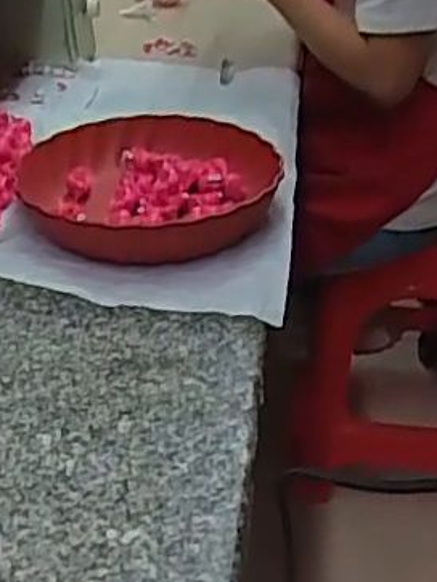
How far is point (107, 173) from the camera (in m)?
0.853
